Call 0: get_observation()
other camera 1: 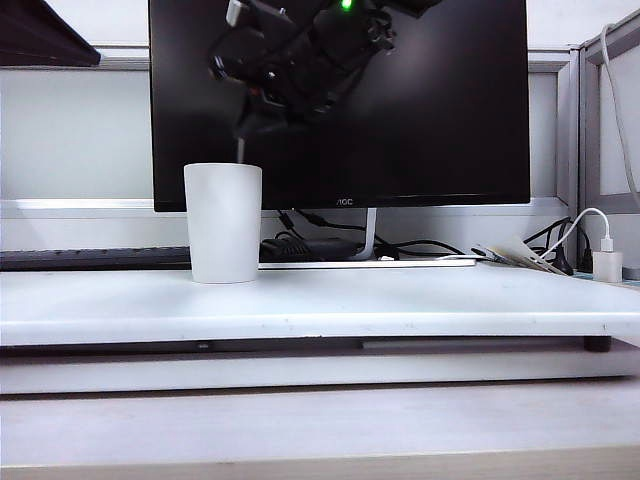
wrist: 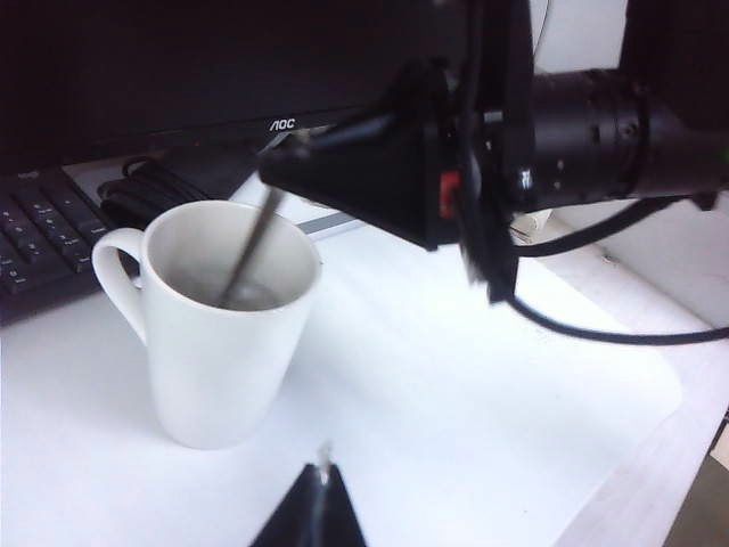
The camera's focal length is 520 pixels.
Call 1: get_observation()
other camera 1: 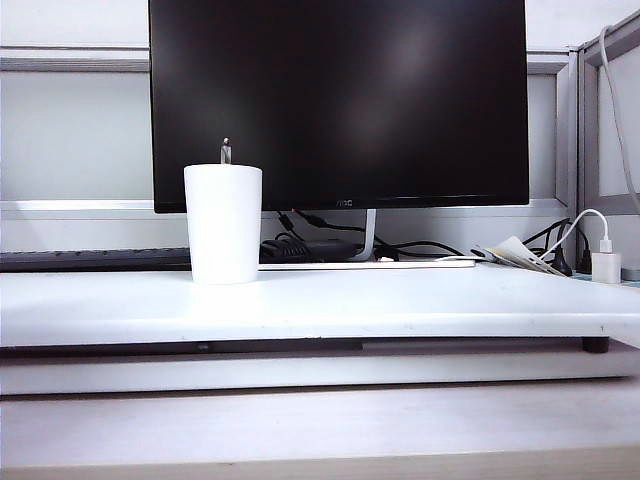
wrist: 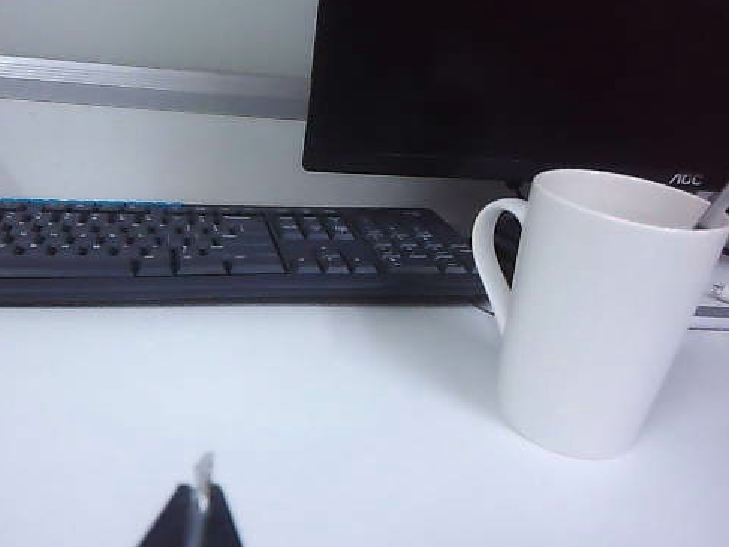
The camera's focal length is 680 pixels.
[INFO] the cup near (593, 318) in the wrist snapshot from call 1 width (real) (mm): 104
